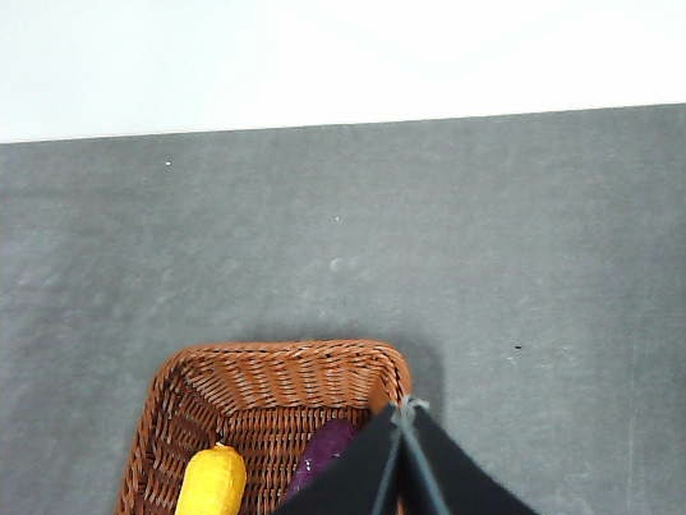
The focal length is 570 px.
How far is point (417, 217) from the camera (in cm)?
57.6
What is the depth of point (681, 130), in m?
0.60
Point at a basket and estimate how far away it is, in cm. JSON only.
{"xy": [254, 396], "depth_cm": 45.9}
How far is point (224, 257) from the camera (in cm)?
57.3
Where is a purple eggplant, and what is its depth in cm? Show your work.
Pixel: (328, 441)
Opposite edges: (292, 479), (349, 421)
Size in pixels = √((349 − 292)² + (479 − 421)²) = 81 px
Real size ≈ 5.5 cm
Distance from the camera = focal length × real size / size in pixels = 570 × 5.5 / 81 = 38.7 cm
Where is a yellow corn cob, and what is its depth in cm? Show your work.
Pixel: (212, 488)
Opposite edges: (185, 480), (242, 494)
Size in pixels = √((242 − 185)² + (494 − 480)²) = 59 px
Real size ≈ 4.1 cm
Distance from the camera = focal length × real size / size in pixels = 570 × 4.1 / 59 = 39.6 cm
